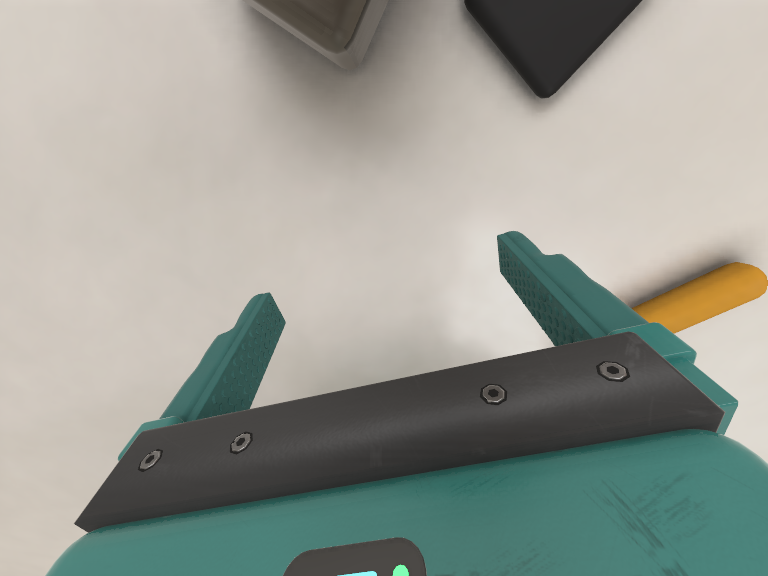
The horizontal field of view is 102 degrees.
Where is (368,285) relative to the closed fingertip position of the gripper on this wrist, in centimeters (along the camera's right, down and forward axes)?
(-1.5, 0.1, 15.9)

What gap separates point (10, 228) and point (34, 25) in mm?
173

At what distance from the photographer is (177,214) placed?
0.899 feet

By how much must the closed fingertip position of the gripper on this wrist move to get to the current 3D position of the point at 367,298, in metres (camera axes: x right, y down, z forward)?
(-0.017, 0.014, 0.166)

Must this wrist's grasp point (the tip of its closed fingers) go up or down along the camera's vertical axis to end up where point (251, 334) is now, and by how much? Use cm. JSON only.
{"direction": "down", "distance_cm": 2.2}

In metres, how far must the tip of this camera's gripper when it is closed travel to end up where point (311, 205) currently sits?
0.151

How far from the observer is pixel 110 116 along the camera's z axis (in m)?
0.236

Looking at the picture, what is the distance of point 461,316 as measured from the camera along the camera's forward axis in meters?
0.331

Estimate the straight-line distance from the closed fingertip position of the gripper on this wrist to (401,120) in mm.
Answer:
153

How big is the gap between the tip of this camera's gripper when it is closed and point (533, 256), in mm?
67

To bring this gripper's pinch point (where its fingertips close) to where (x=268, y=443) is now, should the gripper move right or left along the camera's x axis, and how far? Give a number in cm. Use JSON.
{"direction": "left", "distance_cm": 2.2}

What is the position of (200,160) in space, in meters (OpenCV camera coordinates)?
(-0.149, -0.103, 0.252)

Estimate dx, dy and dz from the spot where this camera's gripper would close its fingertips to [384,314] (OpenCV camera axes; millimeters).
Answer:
(1, 31, 176)

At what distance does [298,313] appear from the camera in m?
0.327

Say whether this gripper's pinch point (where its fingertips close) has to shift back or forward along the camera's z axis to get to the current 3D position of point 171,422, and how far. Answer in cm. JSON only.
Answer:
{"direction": "back", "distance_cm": 6.5}

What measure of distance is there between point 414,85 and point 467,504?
0.257 meters

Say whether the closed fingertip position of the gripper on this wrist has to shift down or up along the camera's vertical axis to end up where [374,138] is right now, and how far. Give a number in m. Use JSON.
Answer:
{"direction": "up", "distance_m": 0.115}

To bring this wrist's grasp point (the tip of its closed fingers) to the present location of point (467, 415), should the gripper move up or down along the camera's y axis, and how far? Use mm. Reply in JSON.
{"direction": "down", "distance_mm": 25}

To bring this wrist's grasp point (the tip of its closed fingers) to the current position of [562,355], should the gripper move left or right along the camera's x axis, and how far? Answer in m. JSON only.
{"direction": "right", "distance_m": 0.035}

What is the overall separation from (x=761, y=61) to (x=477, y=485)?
0.366 metres
